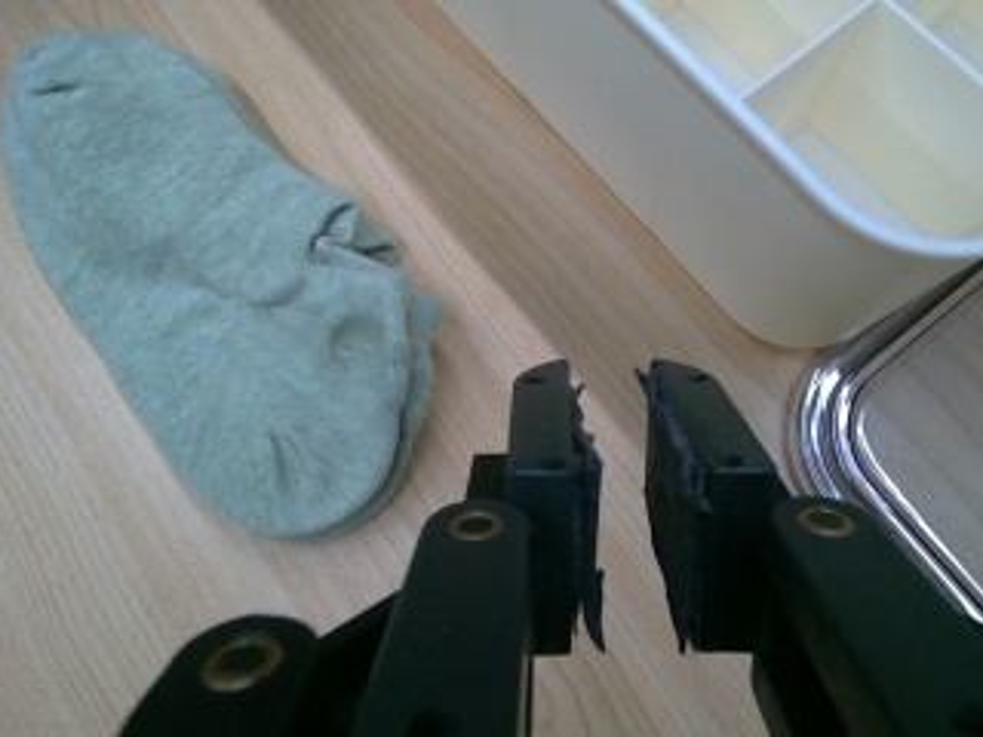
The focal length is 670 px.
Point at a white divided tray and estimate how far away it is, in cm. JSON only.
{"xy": [843, 145], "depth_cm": 19.1}
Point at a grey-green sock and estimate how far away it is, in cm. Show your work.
Position in the image: (234, 290)
Opposite edges: (99, 352), (329, 188)
Size in pixels = √((329 - 99)² + (352 - 188)²) = 282 px
True size ≈ 8.0 cm
Depth = focal length · true size / size in pixels = 670 · 8.0 / 282 = 19.0 cm
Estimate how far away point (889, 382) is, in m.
0.179
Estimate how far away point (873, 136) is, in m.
0.180
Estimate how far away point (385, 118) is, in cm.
20.5
